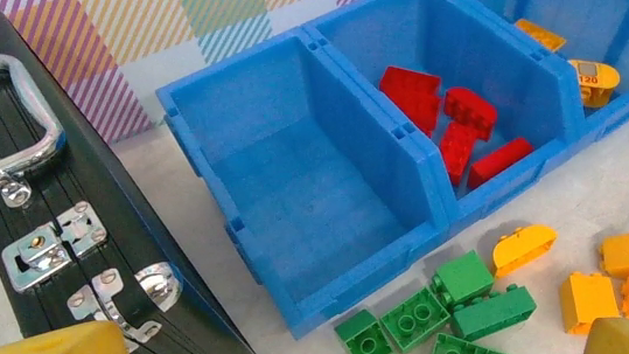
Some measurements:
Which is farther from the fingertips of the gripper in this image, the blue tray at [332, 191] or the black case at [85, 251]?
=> blue tray
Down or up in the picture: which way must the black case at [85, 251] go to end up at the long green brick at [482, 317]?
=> down
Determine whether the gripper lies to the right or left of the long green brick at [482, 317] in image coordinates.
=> left
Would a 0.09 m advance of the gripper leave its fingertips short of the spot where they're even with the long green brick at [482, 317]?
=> yes
